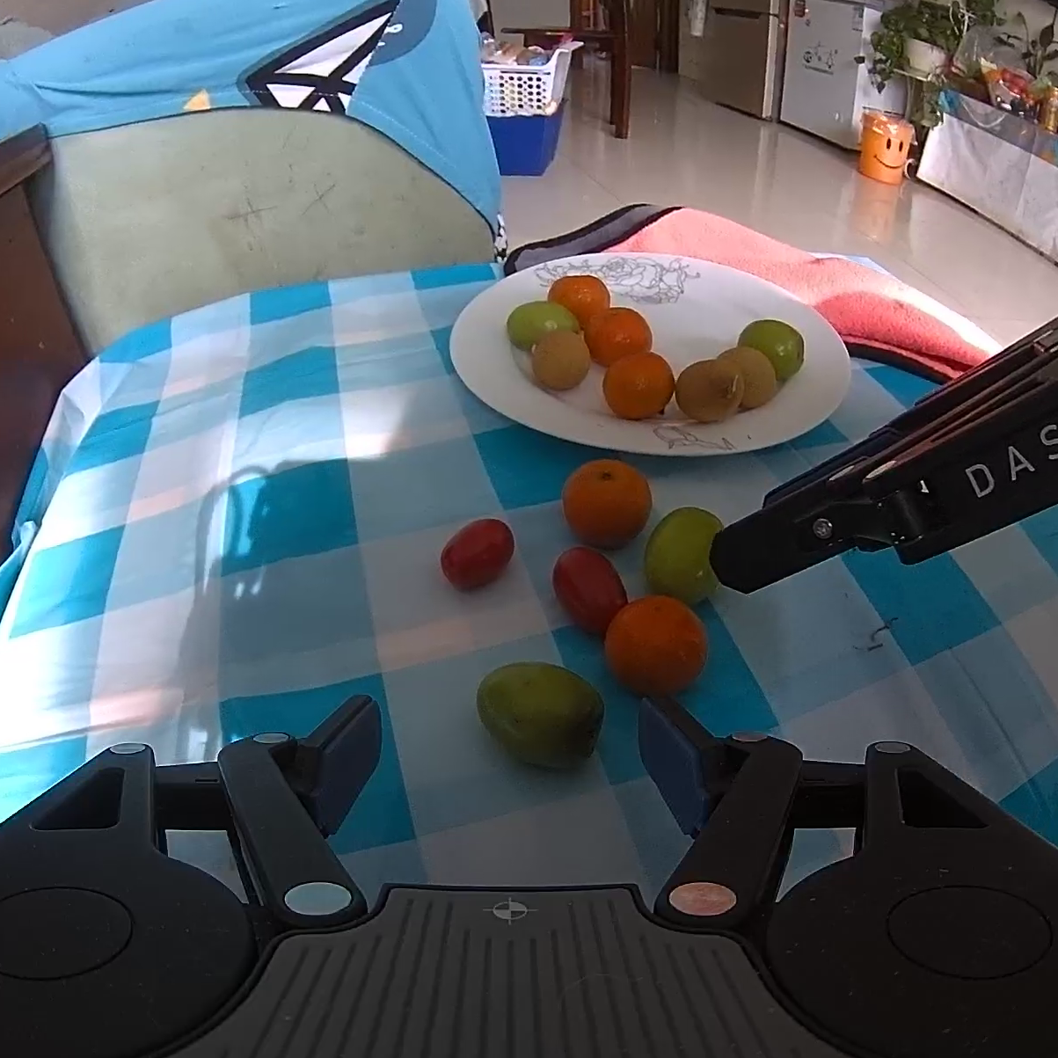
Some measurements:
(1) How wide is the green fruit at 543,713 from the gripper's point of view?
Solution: 0.035 meters
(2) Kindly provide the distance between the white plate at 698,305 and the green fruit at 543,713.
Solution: 0.281 meters
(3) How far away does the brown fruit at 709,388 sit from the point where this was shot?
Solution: 0.259 meters
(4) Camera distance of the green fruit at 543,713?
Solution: 0.169 meters
